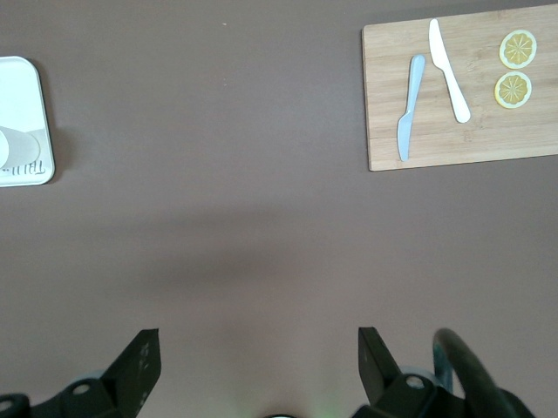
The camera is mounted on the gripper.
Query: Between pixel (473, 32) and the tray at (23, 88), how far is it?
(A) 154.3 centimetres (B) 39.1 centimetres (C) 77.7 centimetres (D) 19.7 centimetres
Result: (C) 77.7 centimetres
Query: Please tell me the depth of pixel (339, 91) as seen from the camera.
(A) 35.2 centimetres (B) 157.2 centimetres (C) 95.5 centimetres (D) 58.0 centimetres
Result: (D) 58.0 centimetres
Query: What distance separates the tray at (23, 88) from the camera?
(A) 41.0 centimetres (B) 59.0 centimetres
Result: (B) 59.0 centimetres
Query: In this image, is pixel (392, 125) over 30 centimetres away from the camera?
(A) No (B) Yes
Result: (B) Yes
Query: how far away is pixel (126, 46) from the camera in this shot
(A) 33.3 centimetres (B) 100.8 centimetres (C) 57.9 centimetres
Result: (C) 57.9 centimetres
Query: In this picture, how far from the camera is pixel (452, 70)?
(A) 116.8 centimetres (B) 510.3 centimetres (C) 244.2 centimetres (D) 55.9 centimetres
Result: (D) 55.9 centimetres
